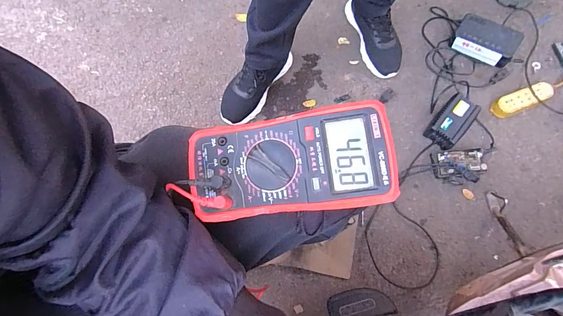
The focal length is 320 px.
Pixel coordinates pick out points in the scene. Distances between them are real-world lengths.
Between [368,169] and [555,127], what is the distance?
90.7 centimetres

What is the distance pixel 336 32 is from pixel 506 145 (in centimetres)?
57.2

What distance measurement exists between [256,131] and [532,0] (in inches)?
44.63

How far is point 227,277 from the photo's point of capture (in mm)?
264

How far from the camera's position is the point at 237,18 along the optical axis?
98.4 centimetres

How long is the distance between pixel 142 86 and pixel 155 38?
6.31 inches

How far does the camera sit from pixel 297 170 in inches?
11.18

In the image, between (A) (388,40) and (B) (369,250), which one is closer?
(B) (369,250)

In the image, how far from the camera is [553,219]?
807 mm

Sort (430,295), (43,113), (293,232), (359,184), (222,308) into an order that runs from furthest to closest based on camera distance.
(430,295)
(293,232)
(359,184)
(222,308)
(43,113)

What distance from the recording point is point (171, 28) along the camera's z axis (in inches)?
38.44

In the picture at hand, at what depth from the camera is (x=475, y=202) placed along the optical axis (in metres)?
0.826

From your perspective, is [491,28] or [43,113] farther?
[491,28]

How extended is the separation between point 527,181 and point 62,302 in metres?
1.006

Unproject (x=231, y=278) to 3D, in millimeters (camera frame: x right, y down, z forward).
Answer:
(-41, 99, 265)

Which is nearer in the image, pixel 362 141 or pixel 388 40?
pixel 362 141

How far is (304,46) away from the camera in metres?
0.961

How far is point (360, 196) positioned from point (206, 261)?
0.141 meters

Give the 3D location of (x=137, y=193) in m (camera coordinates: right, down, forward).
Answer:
(-0.114, 0.028, 0.255)

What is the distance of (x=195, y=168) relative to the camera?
0.299 m

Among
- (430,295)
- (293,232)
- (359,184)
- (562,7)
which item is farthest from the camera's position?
(562,7)

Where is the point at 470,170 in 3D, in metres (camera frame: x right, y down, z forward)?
(0.478, 0.031, 0.813)

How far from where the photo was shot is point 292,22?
71.9 centimetres
